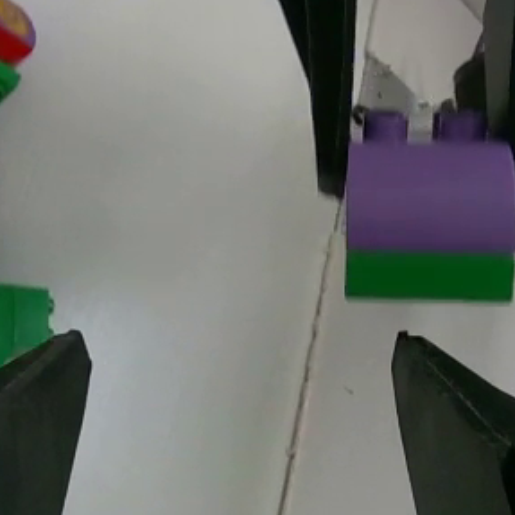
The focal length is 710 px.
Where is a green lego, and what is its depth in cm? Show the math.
Pixel: (375, 273)
Endpoints: (347, 274), (514, 279)
Size in the image = √((514 − 347)² + (279 − 274)²) = 167 px
True size ≈ 3.1 cm
Depth = focal length × true size ÷ size in the image = 710 × 3.1 ÷ 167 = 13.2 cm
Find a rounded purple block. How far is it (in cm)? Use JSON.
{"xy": [415, 196], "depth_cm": 13.2}
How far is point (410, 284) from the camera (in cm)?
13.3
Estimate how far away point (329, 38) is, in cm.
13.6
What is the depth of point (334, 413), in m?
0.517
